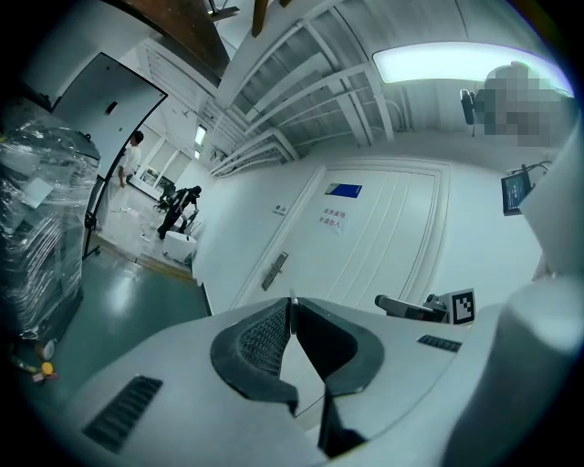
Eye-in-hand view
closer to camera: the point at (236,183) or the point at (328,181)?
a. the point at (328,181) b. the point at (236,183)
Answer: a
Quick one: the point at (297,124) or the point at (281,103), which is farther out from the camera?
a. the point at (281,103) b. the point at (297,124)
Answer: b
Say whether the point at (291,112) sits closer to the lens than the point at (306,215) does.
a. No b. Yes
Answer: a
